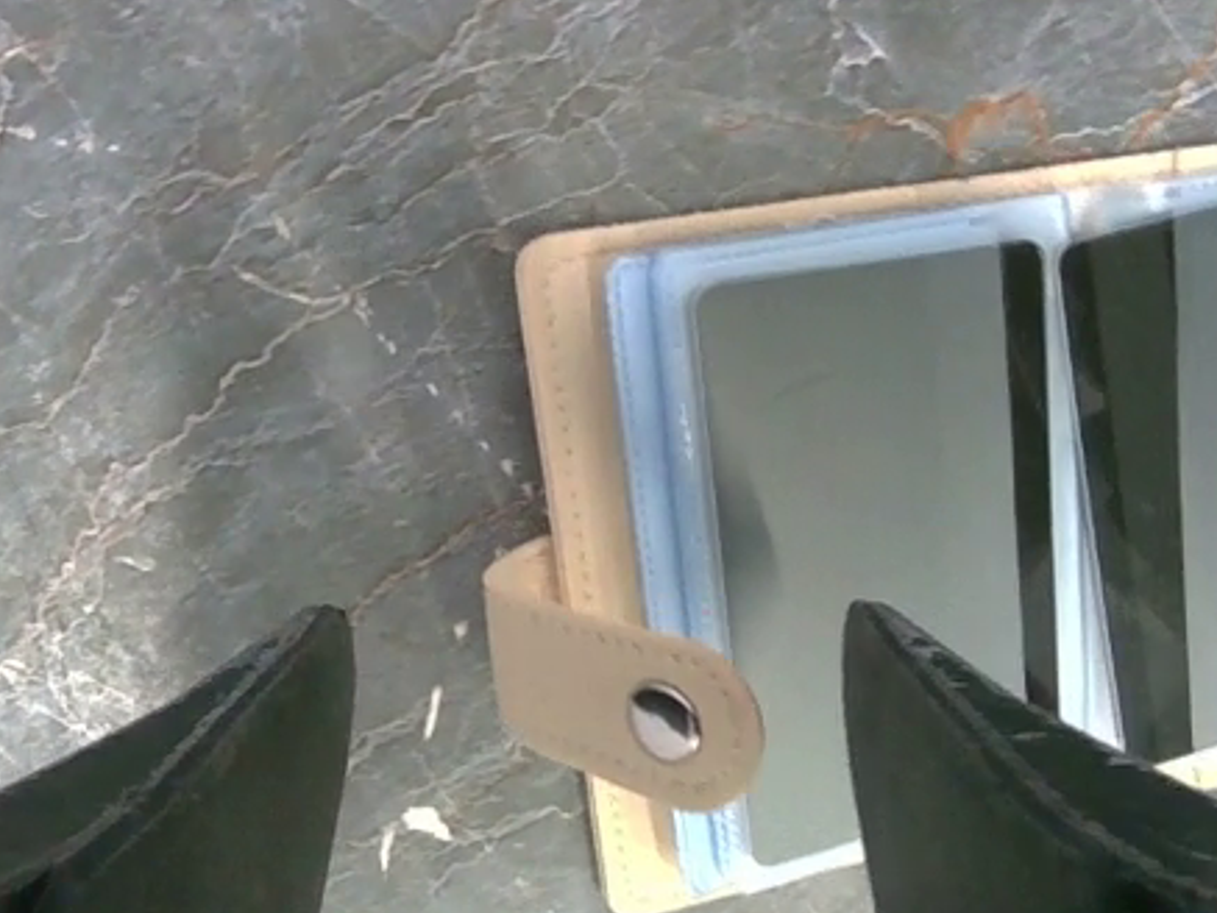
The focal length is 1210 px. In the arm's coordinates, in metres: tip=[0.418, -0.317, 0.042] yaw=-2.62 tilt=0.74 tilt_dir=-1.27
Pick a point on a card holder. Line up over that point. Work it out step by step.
Card holder: at (577, 649)
Where the gripper would land: (594, 635)
Offset right in the picture ≈ -0.001 m
Offset up in the picture ≈ -0.003 m
Picture right, in the arm's axes = (cos(yaw), sin(yaw)) = (cos(-2.62), sin(-2.62)) = (-0.867, -0.498)
Picture up, in the arm's axes = (-sin(yaw), cos(yaw)) = (0.498, -0.867)
Move = offset right * picture right + offset up * picture up = -0.001 * (-0.867, -0.498) + (-0.003) * (0.498, -0.867) = (-0.001, 0.003) m
Target = tip + move = (0.418, -0.317) + (-0.001, 0.003) = (0.417, -0.314) m
Distance to move = sqrt((-0.001)^2 + 0.003^2) = 0.003 m
Lined up to begin with (within 0.02 m)? 0.003 < 0.02, so yes
